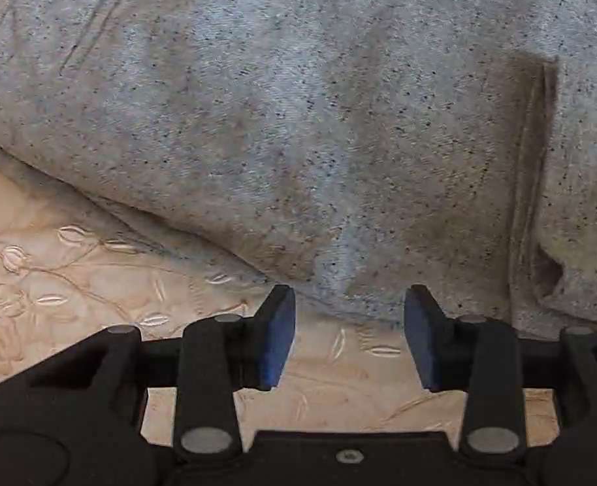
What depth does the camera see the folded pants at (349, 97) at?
9.8 inches
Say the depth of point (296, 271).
9.6 inches
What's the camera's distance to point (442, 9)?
9.6 inches
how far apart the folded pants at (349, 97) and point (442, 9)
3.0 inches
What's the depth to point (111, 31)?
10.3 inches
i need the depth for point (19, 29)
11.0 inches
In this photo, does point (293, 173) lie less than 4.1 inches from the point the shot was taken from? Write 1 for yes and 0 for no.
0
